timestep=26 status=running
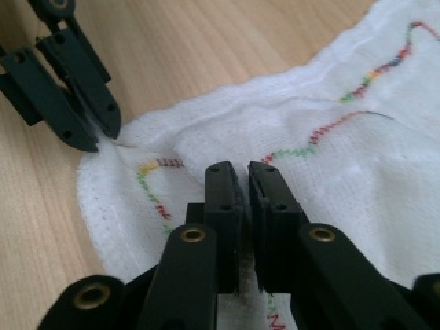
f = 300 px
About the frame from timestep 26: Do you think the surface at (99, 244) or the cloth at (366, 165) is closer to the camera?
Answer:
Looks like the surface at (99, 244).
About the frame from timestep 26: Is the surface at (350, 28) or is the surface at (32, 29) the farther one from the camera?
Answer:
I think the surface at (350, 28).
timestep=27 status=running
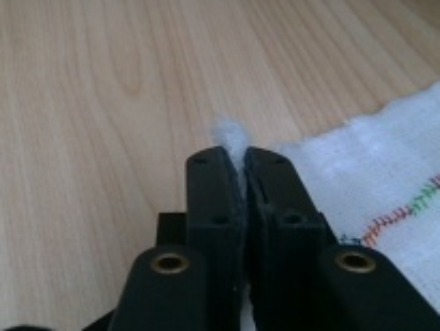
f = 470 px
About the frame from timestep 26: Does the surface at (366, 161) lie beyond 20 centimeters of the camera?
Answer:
no
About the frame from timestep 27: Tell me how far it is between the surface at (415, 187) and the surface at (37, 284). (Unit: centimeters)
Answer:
Looks like 10.8 centimeters.
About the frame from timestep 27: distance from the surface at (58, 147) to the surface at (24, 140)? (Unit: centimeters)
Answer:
That's roughly 1.0 centimeters.
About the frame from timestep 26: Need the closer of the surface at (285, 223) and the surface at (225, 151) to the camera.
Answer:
The closer one is the surface at (285, 223).
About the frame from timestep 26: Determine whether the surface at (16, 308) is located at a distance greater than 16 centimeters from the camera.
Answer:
no
